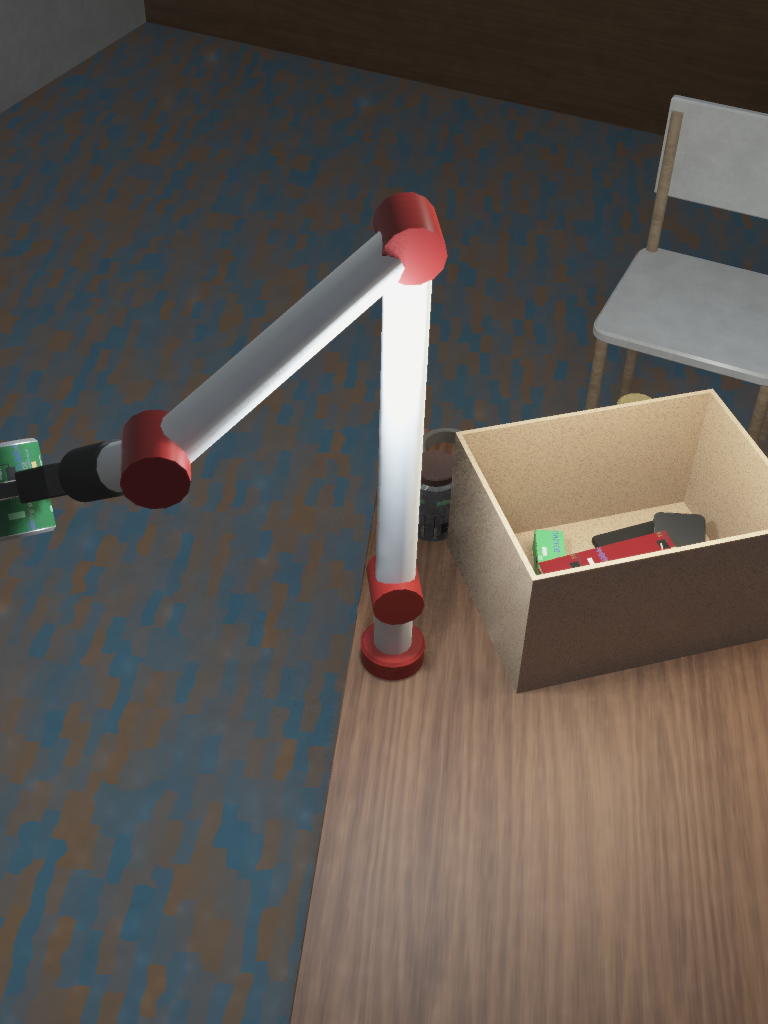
Estimate the distance from the camera to the jar at x=435, y=495.
1.86 m
Range to point x=634, y=537?
1.93 m
the depth at point x=411, y=553?
1.59 m
How far is point x=42, y=340 from where the picture was taken?
3.58 m
Tell me the distance from the viewpoint to point x=291, y=331.
1.26 m
